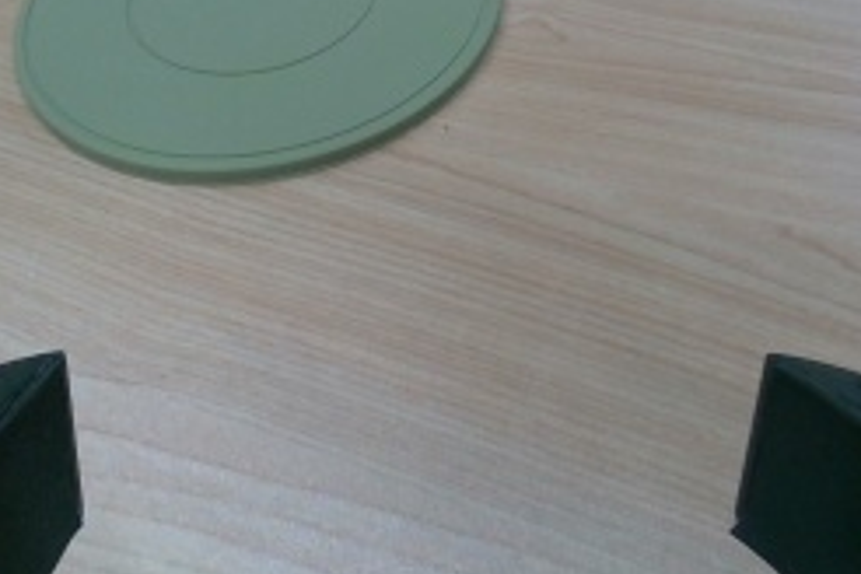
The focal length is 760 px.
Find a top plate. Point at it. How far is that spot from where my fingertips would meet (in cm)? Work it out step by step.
Where the fingertips would meet: at (402, 379), depth: about 11.2 cm
Top plate: at (243, 43), depth: about 24.1 cm
Ahead = object depth - fingertip depth = 24.1 - 11.2 = 12.9 cm
Right of the fingertips: about -4.0 cm
Down from the fingertips: about -9.9 cm
Total distance = sqrt(ahead^2 + right^2 + down^2) = sqrt(12.9^2 + (-4.0)^2 + (-9.9)^2) = 16.7 cm
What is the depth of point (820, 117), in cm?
20.4
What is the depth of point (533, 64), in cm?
22.5
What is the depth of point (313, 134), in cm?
21.5
